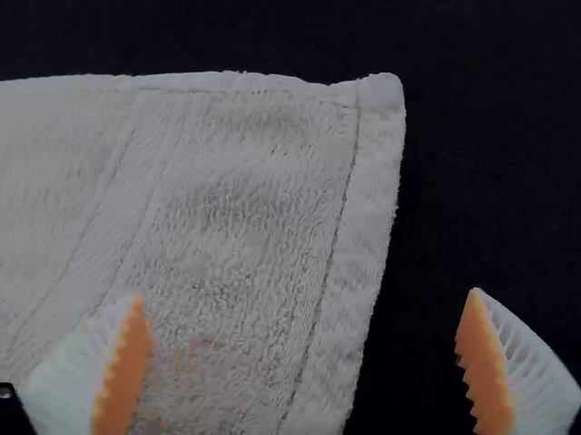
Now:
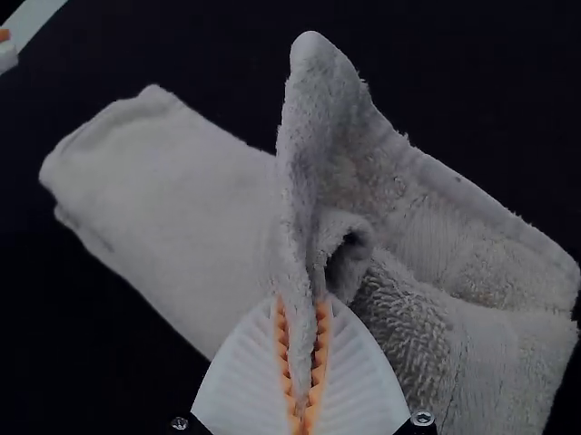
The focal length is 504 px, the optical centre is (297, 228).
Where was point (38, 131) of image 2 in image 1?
out of view
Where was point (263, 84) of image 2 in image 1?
out of view
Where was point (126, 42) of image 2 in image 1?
out of view
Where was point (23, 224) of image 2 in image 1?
out of view
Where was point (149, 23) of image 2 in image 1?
out of view
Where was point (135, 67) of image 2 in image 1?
out of view
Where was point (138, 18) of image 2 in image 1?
out of view
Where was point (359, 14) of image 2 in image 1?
out of view
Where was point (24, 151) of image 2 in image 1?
out of view
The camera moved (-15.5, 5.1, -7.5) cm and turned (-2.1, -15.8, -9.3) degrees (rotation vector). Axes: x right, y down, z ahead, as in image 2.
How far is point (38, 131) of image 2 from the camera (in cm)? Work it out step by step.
In image 1: out of view, so can't triangulate
Depth ≈ 37.9 cm
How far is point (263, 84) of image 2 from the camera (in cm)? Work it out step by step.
In image 1: out of view, so can't triangulate
Depth ≈ 30.7 cm
